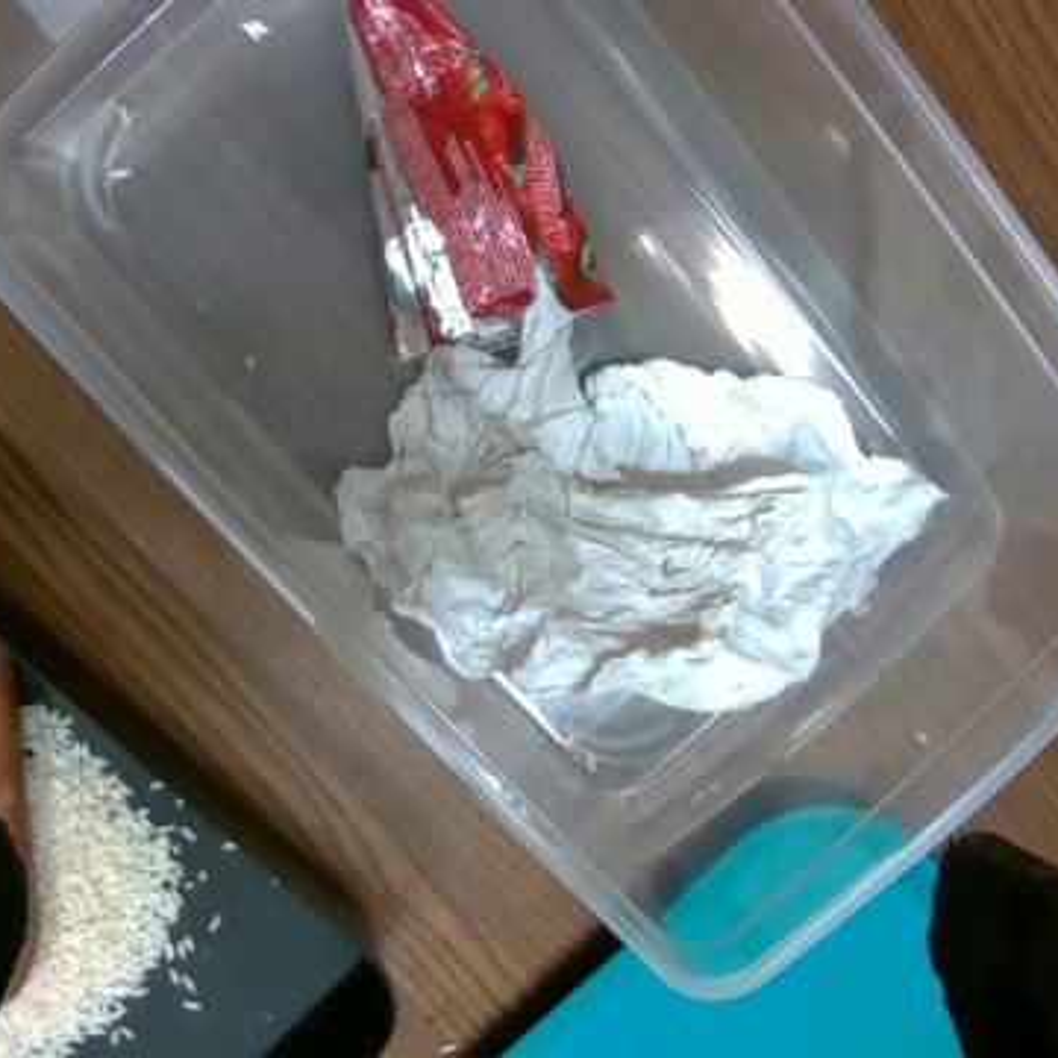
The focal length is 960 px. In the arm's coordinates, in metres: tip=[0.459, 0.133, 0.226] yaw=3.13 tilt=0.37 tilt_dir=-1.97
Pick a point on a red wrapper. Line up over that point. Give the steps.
Red wrapper: pixel (483, 224)
Going straight down, the gripper lands at: (387, 574)
Gap right in the picture: about 0.027 m
Gap up in the picture: about 0.101 m
Picture right, in the arm's axes = (cos(yaw), sin(yaw)) = (cos(3.13), sin(3.13)) = (-1.000, 0.012)
Picture up, in the arm's axes = (-sin(yaw), cos(yaw)) = (-0.012, -1.000)
Move = gap right * picture right + gap up * picture up = 0.027 * (-1.000, 0.012) + 0.101 * (-0.012, -1.000) = (-0.028, -0.101) m
New position = tip + move = (0.459, 0.133) + (-0.028, -0.101) = (0.431, 0.032) m
Length of the move = sqrt((-0.028)^2 + (-0.101)^2) = 0.105 m
Lined up already (within 0.02 m)? 0.105 >= 0.02, so no
